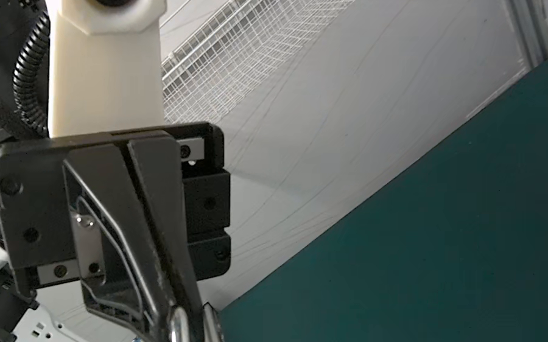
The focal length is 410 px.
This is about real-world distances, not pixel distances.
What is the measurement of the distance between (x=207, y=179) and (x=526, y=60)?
32.73 inches

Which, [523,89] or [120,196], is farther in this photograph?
[523,89]

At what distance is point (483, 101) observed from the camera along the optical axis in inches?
34.16

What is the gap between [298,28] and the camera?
705 millimetres

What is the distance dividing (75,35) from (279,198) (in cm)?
66.7

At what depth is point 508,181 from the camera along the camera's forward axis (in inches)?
26.41

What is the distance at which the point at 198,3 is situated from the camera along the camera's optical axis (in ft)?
2.149

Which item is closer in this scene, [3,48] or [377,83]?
[3,48]

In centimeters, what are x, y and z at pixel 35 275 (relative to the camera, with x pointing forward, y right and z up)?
(16.7, -10.9, -4.4)

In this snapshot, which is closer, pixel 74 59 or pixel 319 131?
pixel 74 59

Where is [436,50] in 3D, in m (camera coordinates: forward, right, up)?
(0.809, 0.261, 0.184)

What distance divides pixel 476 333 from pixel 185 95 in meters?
0.501

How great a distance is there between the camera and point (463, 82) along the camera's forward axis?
2.766ft

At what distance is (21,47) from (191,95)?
478 mm

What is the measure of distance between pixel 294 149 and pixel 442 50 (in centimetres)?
28.7

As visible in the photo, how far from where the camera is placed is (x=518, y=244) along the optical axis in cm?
58.1

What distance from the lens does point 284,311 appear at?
2.274 feet

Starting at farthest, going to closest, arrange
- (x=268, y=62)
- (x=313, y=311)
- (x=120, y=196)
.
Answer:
(x=268, y=62)
(x=313, y=311)
(x=120, y=196)

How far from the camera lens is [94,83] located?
15.2cm

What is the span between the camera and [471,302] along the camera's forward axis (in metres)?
0.548

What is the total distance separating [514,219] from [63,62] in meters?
0.612

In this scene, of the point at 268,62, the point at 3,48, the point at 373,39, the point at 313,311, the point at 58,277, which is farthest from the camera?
the point at 373,39

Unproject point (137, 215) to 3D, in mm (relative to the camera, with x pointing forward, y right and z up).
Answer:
(128, -45, -13)
